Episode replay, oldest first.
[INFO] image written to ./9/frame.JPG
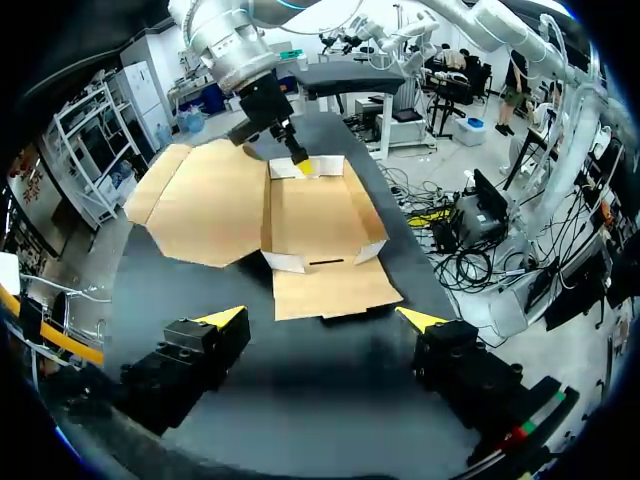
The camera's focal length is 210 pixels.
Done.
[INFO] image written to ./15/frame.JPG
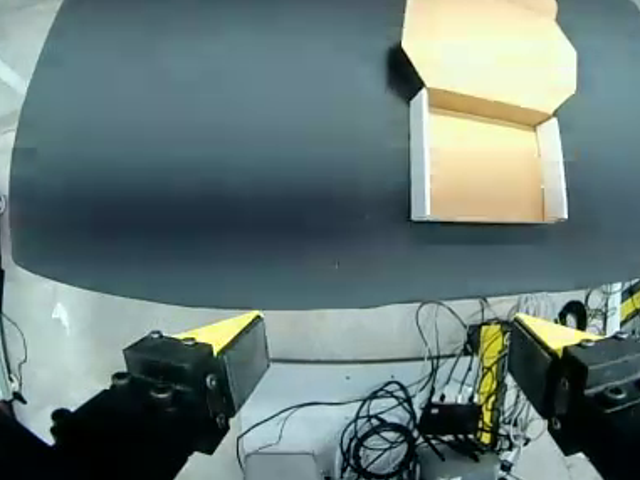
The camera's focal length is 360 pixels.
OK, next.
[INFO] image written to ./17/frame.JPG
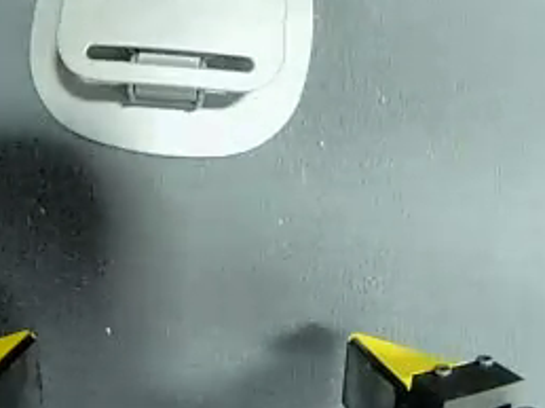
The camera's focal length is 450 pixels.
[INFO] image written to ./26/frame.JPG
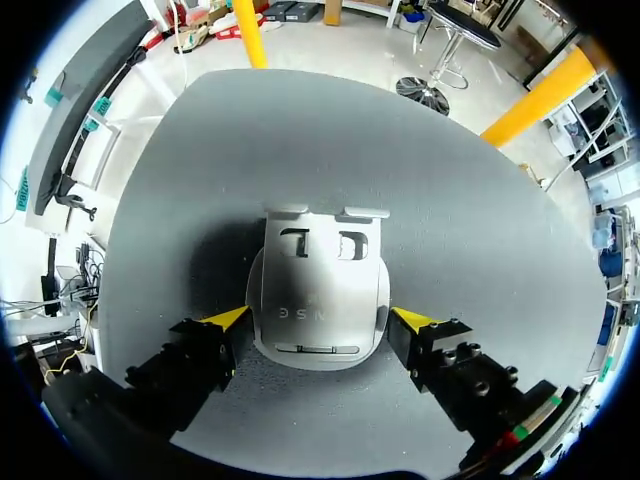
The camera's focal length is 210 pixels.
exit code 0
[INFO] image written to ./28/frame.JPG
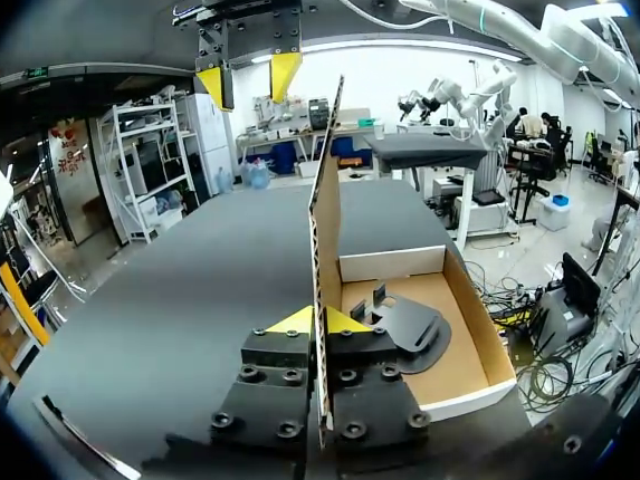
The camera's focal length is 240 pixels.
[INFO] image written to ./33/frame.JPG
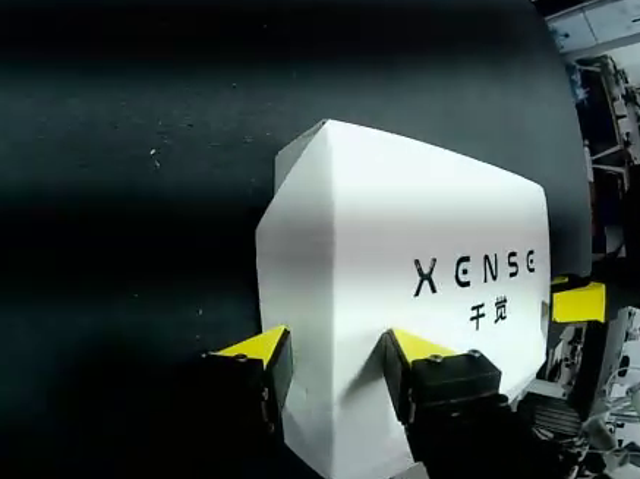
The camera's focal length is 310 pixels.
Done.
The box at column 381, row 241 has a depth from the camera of 10.4 cm.
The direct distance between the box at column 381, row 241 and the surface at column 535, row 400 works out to 195.4 cm.
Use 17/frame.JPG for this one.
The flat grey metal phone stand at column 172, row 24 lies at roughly 10.3 cm from the camera.
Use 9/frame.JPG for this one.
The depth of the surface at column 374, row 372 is 20.9 cm.
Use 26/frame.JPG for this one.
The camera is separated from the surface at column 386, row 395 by 10.9 cm.
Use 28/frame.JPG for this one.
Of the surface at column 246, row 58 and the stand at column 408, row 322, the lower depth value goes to the stand at column 408, row 322.
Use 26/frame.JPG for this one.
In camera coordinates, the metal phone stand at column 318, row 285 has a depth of 10.1 cm.
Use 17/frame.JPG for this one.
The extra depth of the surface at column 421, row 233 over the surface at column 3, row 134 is 2.9 cm.
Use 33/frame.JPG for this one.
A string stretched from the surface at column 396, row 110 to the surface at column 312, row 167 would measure 9.7 cm.
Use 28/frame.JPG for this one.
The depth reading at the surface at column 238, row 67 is 398.3 cm.
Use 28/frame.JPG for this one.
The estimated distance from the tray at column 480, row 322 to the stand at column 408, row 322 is 7.3 cm.
